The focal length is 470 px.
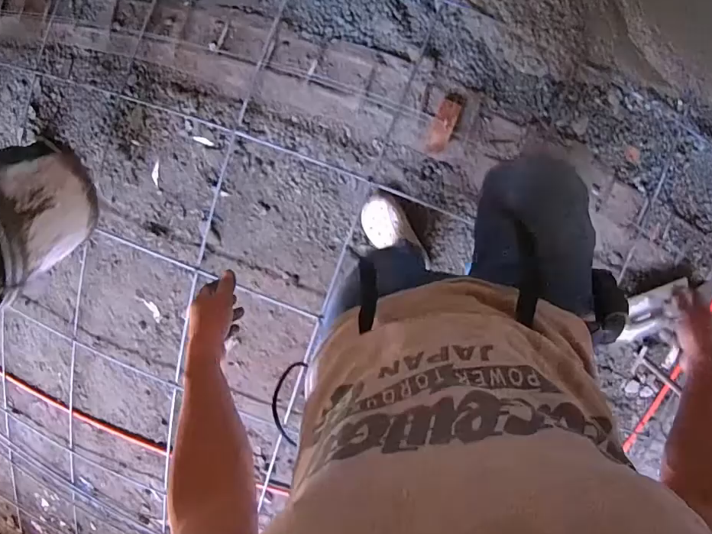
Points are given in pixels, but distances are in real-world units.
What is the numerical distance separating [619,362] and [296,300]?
107.0cm

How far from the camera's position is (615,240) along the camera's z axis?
1.240 m

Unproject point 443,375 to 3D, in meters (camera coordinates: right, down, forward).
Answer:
(0.065, 0.080, 0.339)

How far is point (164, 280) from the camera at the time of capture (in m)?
1.396

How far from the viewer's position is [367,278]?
546mm

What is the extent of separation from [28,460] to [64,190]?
4.567ft

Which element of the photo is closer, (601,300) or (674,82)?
(601,300)

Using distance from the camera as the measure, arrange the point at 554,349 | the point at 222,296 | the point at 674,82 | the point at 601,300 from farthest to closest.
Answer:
the point at 674,82 → the point at 222,296 → the point at 601,300 → the point at 554,349

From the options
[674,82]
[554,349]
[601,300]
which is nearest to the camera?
[554,349]

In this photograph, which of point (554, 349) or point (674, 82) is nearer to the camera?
point (554, 349)

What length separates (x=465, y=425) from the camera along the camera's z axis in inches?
11.34

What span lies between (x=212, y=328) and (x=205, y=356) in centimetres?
5.0

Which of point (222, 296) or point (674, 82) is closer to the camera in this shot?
point (222, 296)

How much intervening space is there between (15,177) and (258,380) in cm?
94.4

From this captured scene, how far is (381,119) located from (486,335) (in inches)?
37.30

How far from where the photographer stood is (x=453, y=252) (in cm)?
132.1

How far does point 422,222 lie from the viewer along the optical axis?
132.4 cm

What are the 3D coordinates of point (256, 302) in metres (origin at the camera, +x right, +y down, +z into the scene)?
(-0.296, 0.105, 1.385)

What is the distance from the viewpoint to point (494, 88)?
118.0cm

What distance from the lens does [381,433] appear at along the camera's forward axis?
0.293m

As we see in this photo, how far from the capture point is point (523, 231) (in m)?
0.524

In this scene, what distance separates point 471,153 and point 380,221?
0.311m

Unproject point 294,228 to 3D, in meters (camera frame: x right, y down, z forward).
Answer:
(-0.175, -0.111, 1.339)
